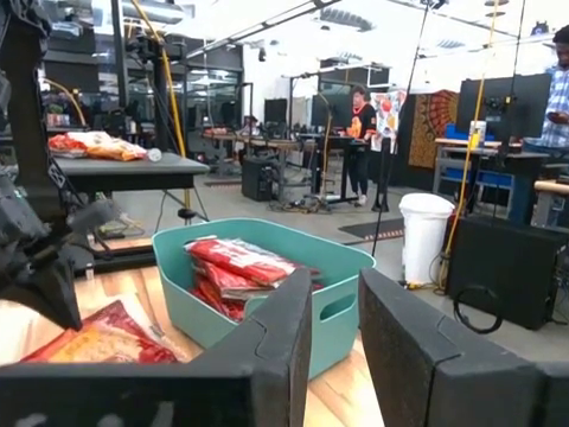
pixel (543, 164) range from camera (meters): 2.60
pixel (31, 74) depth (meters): 0.56
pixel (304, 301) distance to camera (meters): 0.08
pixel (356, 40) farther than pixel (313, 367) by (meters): 5.18
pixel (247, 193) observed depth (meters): 5.23
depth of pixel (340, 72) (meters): 5.52
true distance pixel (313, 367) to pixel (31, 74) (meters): 0.56
